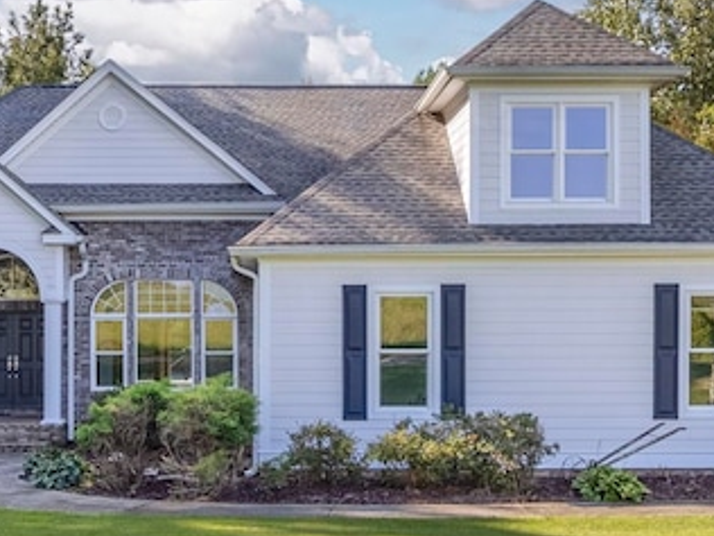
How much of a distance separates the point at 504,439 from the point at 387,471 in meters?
1.60

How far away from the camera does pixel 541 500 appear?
15460 millimetres

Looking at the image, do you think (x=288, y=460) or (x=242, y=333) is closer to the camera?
(x=288, y=460)

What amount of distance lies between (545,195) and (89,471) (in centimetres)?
759

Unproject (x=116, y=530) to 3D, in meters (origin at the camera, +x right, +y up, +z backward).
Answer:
(-2.54, -2.77, -12.88)

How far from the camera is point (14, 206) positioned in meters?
19.9

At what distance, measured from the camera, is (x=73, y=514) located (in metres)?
13.9

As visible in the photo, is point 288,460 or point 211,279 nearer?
point 288,460

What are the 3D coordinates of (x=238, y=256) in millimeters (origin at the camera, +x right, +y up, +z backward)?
(-1725, 164, -17776)

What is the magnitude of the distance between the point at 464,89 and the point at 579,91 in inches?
65.9

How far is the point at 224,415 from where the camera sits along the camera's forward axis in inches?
637

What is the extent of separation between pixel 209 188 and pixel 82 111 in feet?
8.45

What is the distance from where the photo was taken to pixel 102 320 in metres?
20.5

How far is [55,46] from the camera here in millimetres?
49315

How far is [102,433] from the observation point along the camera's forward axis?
16203 millimetres

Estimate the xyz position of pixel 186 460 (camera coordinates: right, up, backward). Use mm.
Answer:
(-2242, -2522, -16058)

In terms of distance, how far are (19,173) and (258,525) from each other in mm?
10049

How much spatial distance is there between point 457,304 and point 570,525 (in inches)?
186

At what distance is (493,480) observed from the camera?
1575cm

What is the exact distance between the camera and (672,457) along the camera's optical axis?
58.3 ft

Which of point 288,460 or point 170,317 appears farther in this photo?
point 170,317
